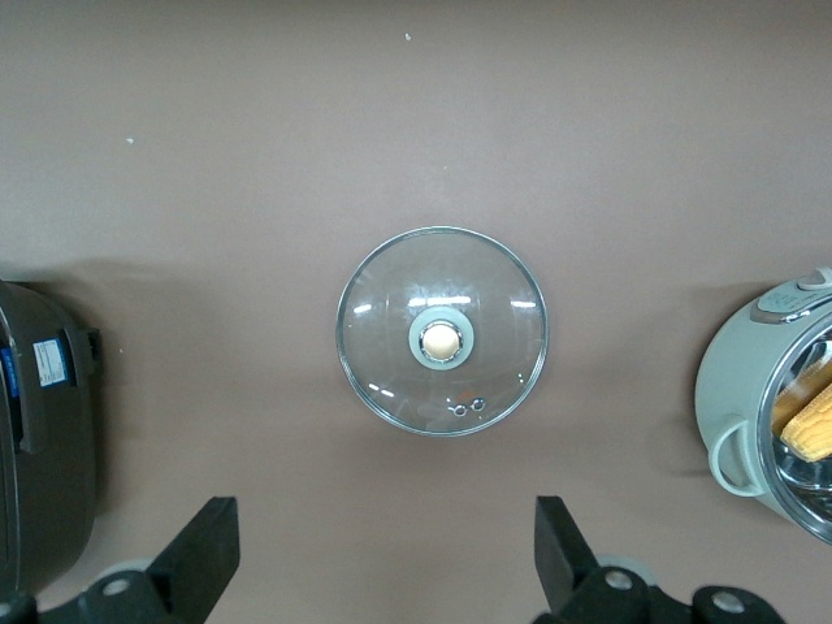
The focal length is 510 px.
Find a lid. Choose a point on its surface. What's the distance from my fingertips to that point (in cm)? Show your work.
Where the fingertips would meet: at (388, 508), depth: about 16.4 cm
Lid: at (443, 328), depth: about 53.0 cm
Forward = object depth - fingertip depth = 53.0 - 16.4 = 36.6 cm
Right of the fingertips: about 3.5 cm
Down from the fingertips: about -5.1 cm
Distance = sqrt(forward^2 + right^2 + down^2) = sqrt(36.6^2 + 3.5^2 + (-5.1)^2) = 37.1 cm
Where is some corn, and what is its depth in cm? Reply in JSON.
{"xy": [807, 434], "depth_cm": 47.0}
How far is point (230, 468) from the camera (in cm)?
59.8
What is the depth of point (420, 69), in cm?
53.8
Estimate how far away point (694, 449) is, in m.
0.567
